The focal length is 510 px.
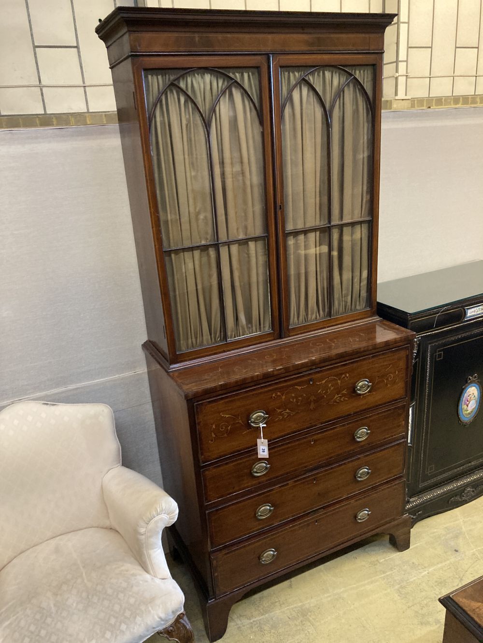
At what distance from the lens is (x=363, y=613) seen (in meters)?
2.08

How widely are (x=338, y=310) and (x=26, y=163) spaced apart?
1.34 meters

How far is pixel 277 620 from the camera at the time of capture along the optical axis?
82.1 inches

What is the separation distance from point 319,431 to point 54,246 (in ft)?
4.16

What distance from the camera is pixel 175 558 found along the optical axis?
7.97 ft

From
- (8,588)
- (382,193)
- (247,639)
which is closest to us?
(8,588)

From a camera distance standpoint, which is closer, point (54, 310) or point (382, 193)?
point (54, 310)

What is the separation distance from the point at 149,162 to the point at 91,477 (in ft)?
3.90

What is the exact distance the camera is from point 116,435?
83.0 inches

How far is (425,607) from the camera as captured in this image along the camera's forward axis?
82.2 inches

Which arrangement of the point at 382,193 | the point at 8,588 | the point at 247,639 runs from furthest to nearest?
the point at 382,193, the point at 247,639, the point at 8,588

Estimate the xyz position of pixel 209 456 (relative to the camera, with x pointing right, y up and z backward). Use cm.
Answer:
(-12, -49, -182)

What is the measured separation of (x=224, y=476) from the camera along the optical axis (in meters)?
1.87

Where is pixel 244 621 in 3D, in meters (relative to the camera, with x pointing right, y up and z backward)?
(0.01, -1.24, -2.10)

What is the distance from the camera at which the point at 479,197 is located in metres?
2.83

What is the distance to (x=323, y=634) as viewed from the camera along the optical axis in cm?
201

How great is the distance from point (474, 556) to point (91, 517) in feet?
5.61

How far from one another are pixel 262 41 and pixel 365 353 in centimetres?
118

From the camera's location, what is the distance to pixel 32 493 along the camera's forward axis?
6.11ft

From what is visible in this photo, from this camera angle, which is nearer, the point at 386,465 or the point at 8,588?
the point at 8,588

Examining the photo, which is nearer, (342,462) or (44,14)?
(44,14)

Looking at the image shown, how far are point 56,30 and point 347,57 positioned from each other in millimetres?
1047

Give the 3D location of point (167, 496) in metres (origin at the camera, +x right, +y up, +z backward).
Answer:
(-0.25, -0.60, -1.73)
